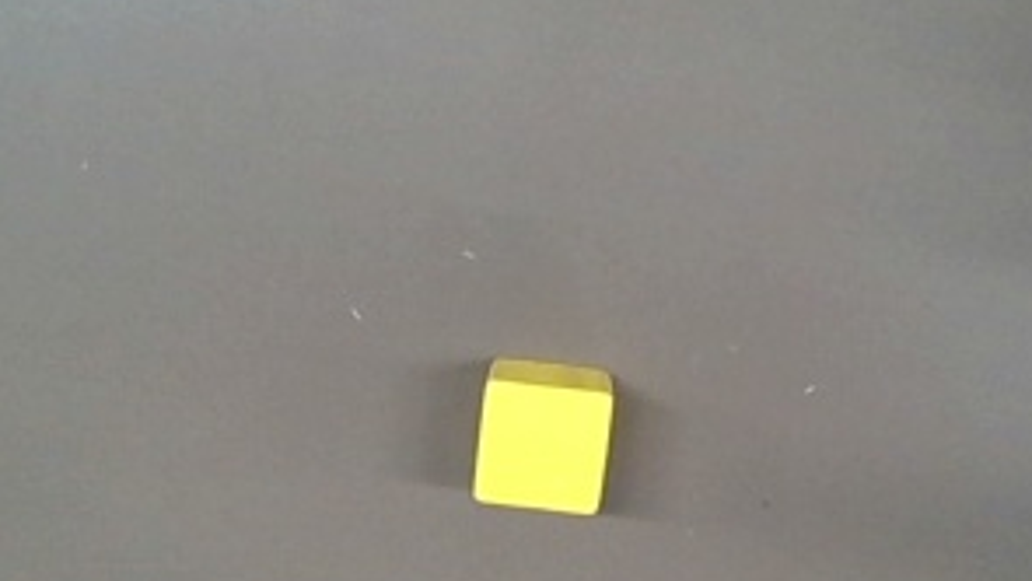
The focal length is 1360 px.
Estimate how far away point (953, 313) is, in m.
0.556
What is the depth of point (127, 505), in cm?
59.3
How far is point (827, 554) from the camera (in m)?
0.579
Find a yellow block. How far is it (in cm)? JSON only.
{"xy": [547, 414], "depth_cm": 52.5}
